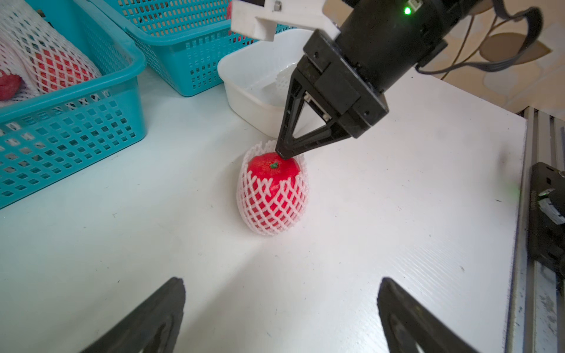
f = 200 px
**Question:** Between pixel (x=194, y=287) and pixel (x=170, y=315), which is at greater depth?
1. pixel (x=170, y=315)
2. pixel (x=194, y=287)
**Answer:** 2

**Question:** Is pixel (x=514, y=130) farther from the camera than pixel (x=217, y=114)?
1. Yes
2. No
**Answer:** 1

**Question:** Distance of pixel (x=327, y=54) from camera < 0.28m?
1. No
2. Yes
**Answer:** 2

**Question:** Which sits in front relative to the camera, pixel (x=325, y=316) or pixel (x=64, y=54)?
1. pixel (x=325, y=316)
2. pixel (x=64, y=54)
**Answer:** 1

